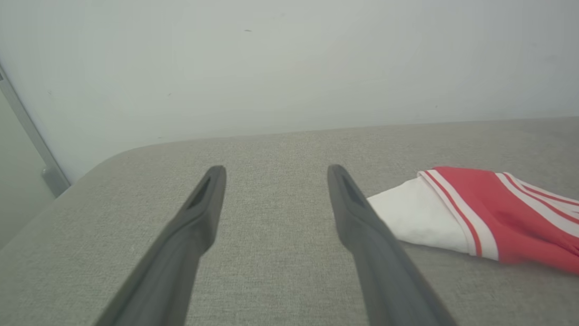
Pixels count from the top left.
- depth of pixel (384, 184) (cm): 30.2
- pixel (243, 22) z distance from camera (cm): 52.3
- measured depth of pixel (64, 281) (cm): 23.5
